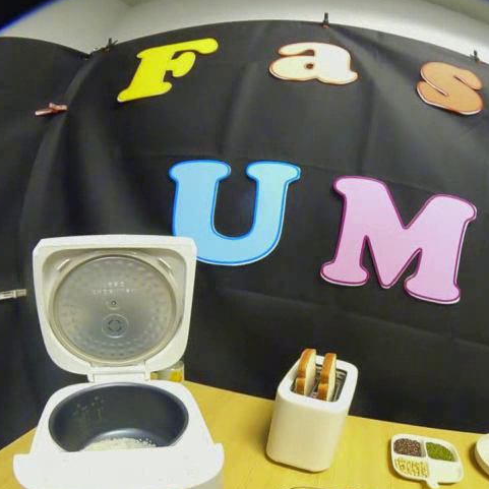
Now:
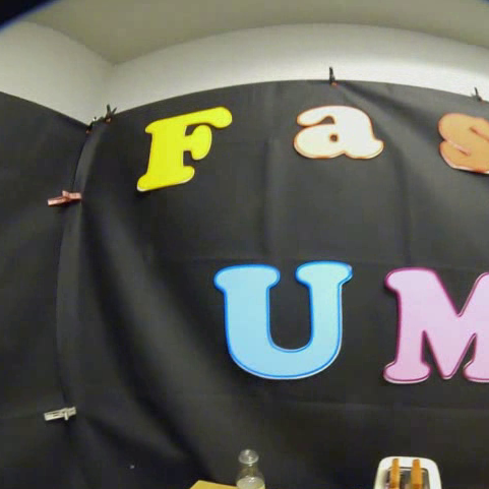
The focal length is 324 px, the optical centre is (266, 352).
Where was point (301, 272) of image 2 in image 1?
[251, 169]
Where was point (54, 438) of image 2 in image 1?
[2, 318]
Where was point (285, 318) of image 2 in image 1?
[229, 208]
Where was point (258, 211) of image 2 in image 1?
[224, 116]
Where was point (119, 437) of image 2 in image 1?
hidden
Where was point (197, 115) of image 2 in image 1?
[187, 44]
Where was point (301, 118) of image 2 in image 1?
[283, 49]
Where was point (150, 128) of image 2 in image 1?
[142, 54]
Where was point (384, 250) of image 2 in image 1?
[338, 159]
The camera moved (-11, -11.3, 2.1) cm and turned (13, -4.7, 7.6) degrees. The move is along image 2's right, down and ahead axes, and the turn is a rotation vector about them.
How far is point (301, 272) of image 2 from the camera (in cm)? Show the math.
In image 1: (251, 169)
Lens distortion: too large to triangulate
Estimated depth ≈ 73.1 cm
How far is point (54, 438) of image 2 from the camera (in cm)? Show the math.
In image 1: (2, 318)
Lens distortion: too large to triangulate
Estimated depth ≈ 78.2 cm
